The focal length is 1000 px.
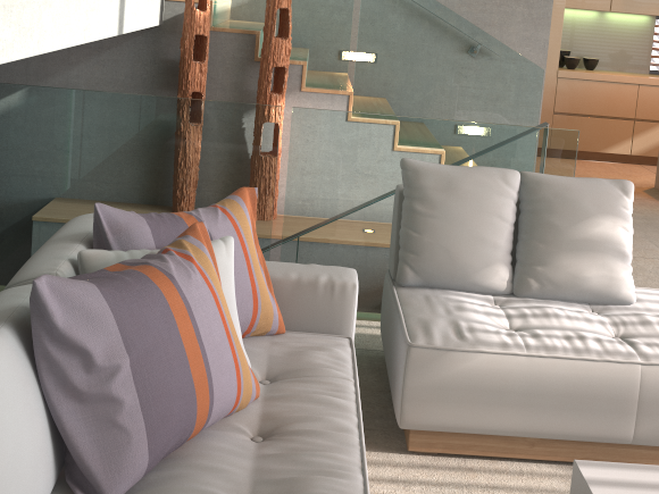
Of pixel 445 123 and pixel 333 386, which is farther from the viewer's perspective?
pixel 445 123

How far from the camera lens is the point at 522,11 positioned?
7807 millimetres

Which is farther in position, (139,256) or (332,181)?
(332,181)

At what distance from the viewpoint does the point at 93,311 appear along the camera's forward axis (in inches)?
89.2

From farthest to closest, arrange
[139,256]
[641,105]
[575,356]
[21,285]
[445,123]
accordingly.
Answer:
[641,105] > [445,123] > [575,356] > [139,256] > [21,285]

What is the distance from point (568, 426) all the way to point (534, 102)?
3.63m

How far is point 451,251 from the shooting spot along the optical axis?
3942mm

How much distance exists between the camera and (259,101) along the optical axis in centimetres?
638

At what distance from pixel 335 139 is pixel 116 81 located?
2.47m

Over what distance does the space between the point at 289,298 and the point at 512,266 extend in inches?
45.5

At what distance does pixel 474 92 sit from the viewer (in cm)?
665

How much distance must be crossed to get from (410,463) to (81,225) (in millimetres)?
1334

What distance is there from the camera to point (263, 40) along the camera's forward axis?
6.54 m

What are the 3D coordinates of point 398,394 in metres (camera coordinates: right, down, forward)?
(0.23, 0.49, 3.46)

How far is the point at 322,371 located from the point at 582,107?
302 inches

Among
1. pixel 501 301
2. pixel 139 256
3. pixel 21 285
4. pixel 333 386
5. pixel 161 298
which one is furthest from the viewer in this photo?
pixel 501 301

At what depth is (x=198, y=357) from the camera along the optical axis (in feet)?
8.11

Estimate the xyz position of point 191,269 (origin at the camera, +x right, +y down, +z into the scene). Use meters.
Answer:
(-0.35, 0.05, 2.57)

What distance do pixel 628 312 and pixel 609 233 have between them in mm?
312

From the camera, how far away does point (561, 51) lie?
405 inches

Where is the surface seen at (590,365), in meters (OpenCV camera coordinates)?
(0.86, 0.39, 3.40)

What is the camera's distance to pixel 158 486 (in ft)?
7.71

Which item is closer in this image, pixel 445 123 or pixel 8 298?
pixel 8 298
